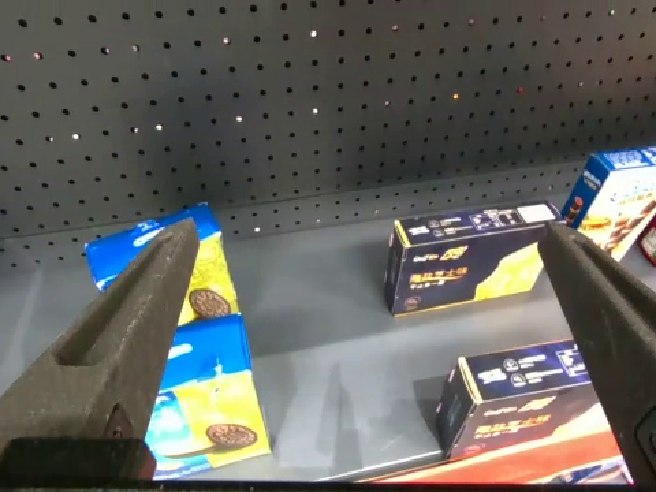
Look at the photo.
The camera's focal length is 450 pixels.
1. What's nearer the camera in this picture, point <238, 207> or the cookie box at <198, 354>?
The cookie box at <198, 354>.
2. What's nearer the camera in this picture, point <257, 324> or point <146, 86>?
Point <146, 86>.
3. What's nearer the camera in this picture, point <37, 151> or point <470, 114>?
Point <37, 151>.
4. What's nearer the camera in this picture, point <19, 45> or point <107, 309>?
Point <107, 309>.
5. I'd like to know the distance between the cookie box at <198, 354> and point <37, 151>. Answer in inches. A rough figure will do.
11 in.
